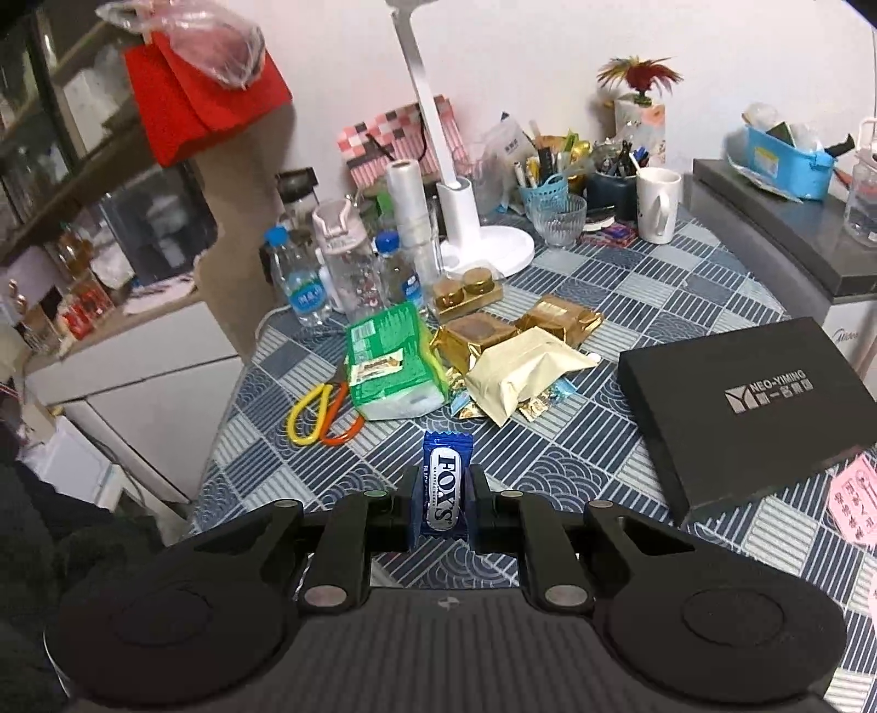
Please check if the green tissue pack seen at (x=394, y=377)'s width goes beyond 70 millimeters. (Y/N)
Y
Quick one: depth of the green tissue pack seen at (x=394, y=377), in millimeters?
~467 millimeters
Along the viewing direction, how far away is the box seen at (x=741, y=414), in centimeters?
~35.2 centimeters
